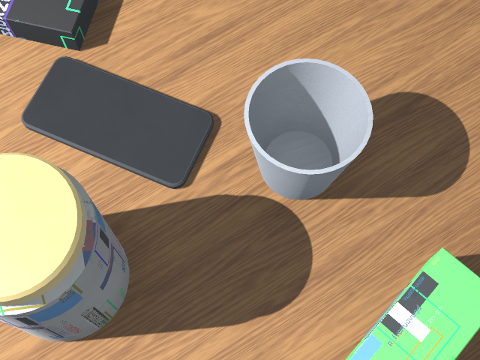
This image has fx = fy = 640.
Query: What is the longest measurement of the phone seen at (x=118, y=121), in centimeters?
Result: 14.4 centimetres.
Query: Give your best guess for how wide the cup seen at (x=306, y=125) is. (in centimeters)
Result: 8.8 centimetres.
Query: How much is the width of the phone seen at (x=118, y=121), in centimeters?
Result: 6.9 centimetres.
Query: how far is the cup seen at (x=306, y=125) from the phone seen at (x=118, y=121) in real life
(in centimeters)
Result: 14.7 centimetres.
